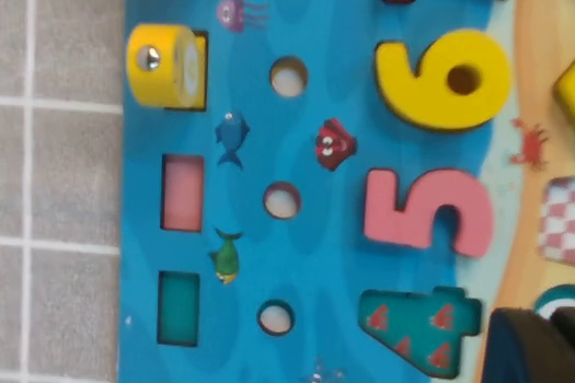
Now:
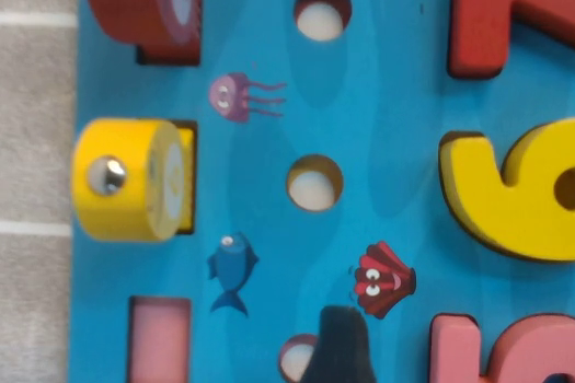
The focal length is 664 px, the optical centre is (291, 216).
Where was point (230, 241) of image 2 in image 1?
[230, 116]
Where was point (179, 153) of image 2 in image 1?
[194, 51]
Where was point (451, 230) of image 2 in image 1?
[381, 109]
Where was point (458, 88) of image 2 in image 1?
[388, 9]
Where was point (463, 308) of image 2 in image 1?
[388, 164]
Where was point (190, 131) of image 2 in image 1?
[203, 38]
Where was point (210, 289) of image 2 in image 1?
[217, 149]
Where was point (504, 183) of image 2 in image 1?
[414, 75]
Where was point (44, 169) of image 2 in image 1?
[103, 65]
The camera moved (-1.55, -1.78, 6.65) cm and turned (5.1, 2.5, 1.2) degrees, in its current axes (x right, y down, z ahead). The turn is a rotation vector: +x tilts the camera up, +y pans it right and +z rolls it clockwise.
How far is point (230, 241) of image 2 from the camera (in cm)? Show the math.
In image 1: (230, 116)
Lens distortion: small
Corrected for the turn = (230, 116) rotated by (-5.1, -2.5, -1.2) degrees = (200, 177)
Shift in y = 177 - 241 = -64 px
Pixels from centre = 177 - 216 = -39 px
Depth = (focal length * move down - pixels from centre * move ahead) / shift = (664 * (-1.78) - (-39) * 6.65) / (-64) = (-1181.92 - (-259.35)) / (-64) = -922.57 / (-64) = 14.4 cm
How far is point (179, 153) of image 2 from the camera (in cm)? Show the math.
In image 1: (194, 51)
Lens distortion: small
Corrected for the turn = (194, 51) rotated by (-5.1, -2.5, -1.2) degrees = (163, 114)
Shift in y = 114 - 153 = -39 px
Pixels from centre = 114 - 216 = -102 px
Depth = (focal length * move down - pixels from centre * move ahead) / shift = (664 * (-1.78) - (-102) * 6.65) / (-39) = (-1181.92 - (-678.3)) / (-39) = -503.62 / (-39) = 12.9 cm
